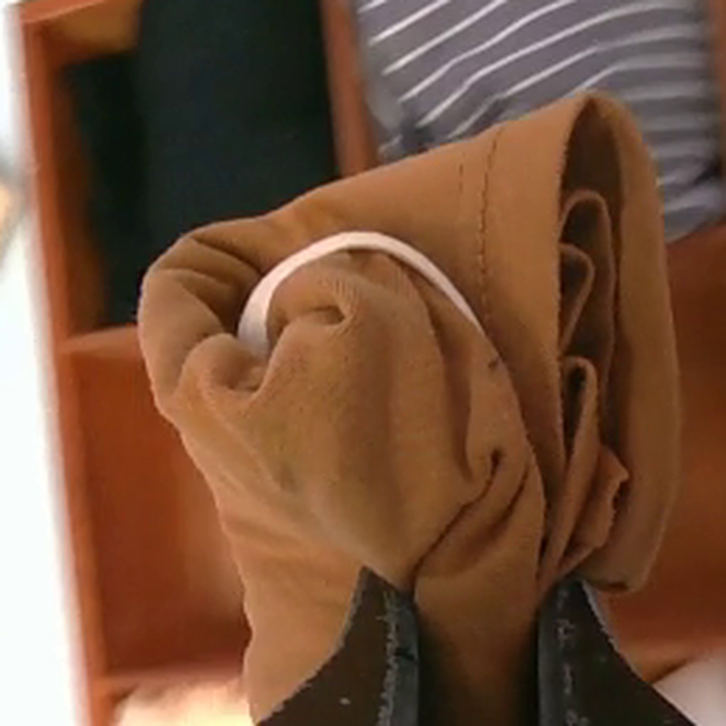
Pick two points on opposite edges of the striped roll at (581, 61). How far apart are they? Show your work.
Physical span ~ 7.6 cm
Edges: (369, 91), (710, 43)
Span in pixels = sqrt((710 - 369)**2 + (91 - 43)**2) = 344 px
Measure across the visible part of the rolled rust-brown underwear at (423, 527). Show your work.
Physical span ~ 6.0 cm
Edges: (241, 585), (677, 447)
Span in pixels = sqrt((677 - 241)**2 + (585 - 447)**2) = 457 px
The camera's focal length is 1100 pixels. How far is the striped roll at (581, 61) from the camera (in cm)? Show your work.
Depth = focal length * physical span / span in pixels = 1100 * 7.6 / 344 = 24.3 cm
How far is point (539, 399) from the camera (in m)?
0.132
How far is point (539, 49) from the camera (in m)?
0.226
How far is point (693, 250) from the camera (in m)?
0.225
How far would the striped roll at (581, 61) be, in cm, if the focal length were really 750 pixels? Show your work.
Depth = focal length * physical span / span in pixels = 750 * 7.6 / 344 = 16.6 cm
